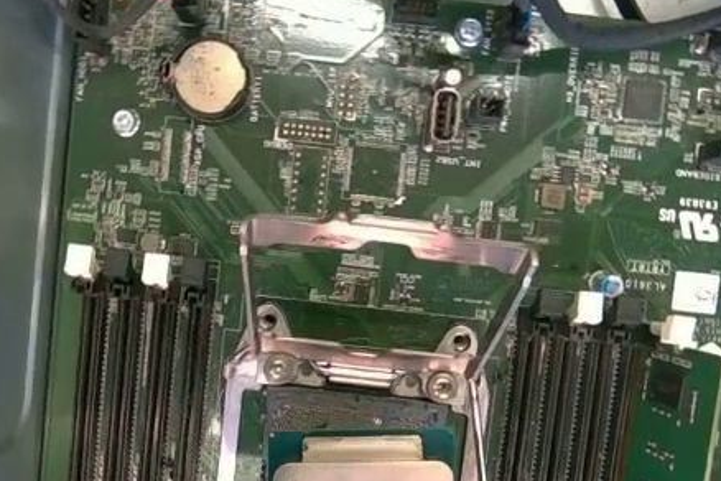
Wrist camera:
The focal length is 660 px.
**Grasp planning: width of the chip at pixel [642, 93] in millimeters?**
12 mm

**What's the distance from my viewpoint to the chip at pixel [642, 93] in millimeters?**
185 mm

